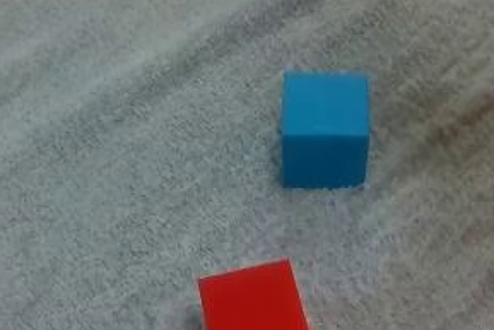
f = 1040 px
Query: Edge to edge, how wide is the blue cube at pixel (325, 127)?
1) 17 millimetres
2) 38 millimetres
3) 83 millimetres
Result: 2
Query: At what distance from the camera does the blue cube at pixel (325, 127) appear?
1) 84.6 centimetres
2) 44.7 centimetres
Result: 2
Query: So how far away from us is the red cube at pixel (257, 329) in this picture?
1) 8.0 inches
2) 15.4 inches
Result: 2
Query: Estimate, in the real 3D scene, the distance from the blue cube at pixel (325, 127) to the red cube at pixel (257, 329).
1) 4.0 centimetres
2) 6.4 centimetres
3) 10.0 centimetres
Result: 3
